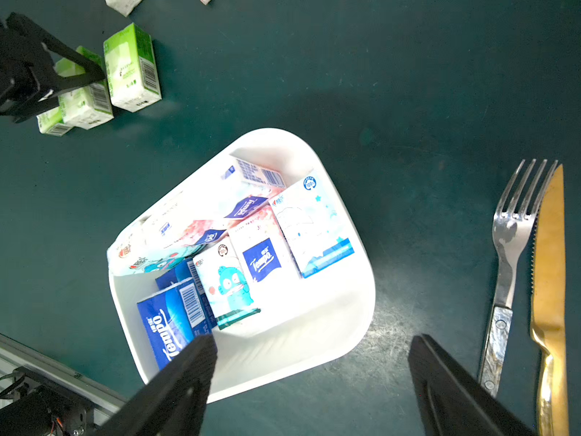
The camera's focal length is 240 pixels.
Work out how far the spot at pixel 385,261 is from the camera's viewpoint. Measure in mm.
218 millimetres
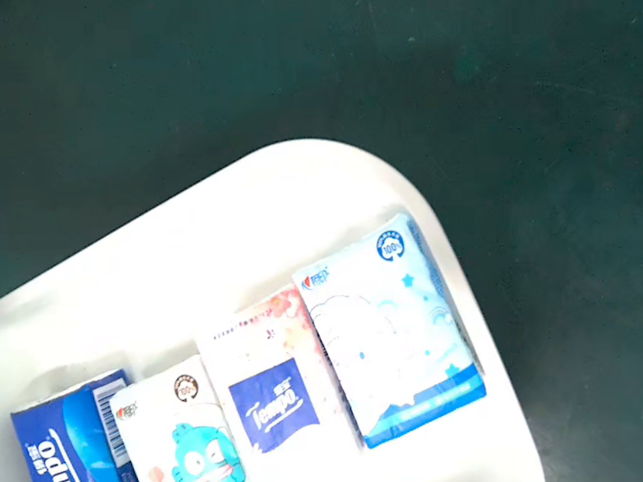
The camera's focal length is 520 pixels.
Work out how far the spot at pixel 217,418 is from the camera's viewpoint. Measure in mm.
223 millimetres
